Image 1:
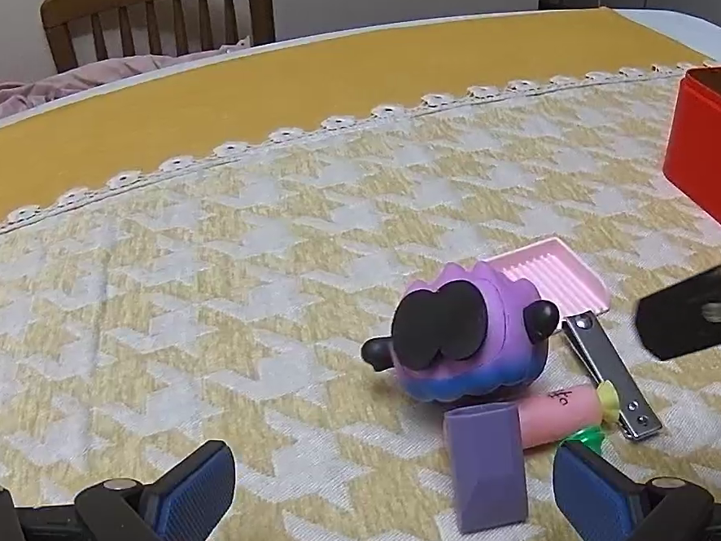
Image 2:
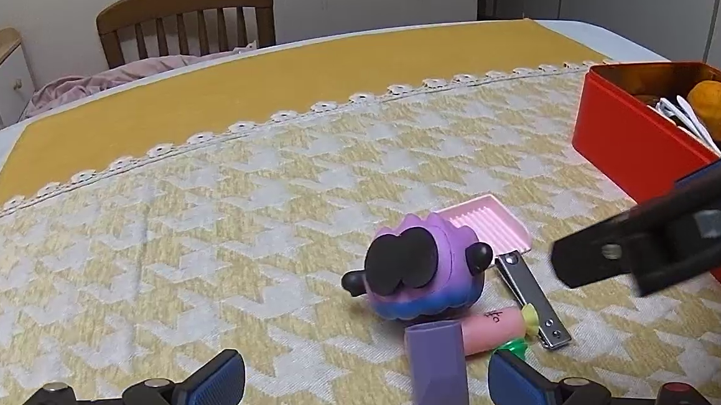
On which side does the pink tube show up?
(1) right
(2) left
(1) right
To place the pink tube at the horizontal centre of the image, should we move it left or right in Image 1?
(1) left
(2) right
(1) left
